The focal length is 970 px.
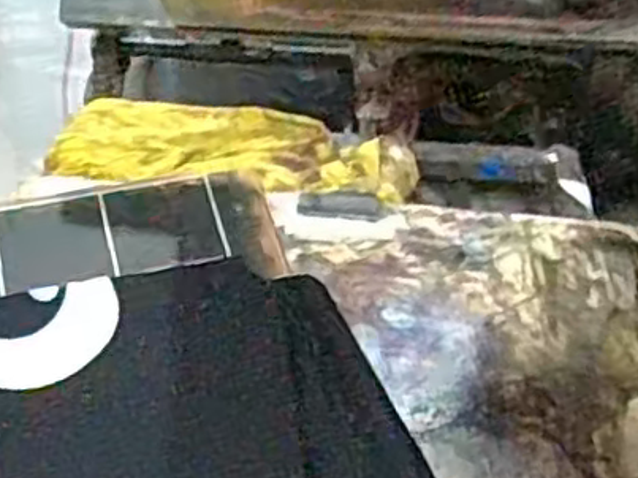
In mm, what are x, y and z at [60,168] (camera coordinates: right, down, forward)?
(-251, -69, 931)

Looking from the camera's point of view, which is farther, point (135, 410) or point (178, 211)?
point (178, 211)

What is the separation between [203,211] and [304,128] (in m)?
0.162

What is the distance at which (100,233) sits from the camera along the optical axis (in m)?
0.857

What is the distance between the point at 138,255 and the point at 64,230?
0.075 metres

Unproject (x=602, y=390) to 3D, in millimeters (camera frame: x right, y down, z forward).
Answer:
(228, 124, 818)

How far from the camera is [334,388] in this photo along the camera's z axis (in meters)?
0.768

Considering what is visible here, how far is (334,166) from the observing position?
0.967 metres

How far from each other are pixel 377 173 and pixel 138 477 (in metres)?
0.392

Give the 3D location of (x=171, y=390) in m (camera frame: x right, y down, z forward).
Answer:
(-0.118, 0.121, 0.764)

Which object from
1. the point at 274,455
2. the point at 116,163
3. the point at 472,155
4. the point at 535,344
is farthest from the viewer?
the point at 472,155

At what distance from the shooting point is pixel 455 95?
1159mm

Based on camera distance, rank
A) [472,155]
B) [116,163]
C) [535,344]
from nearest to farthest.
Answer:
[535,344] < [116,163] < [472,155]

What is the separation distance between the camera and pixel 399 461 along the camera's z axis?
0.731 m

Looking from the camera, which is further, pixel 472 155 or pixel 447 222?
pixel 472 155

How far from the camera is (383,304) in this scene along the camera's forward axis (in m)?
0.844

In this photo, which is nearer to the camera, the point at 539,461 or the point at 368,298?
the point at 539,461

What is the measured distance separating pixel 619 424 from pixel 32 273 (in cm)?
50.3

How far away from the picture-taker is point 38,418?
74.1cm

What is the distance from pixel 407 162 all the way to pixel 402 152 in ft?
0.034

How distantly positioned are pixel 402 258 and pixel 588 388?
0.622 feet

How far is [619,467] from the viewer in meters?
0.774

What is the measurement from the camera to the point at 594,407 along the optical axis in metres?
0.808
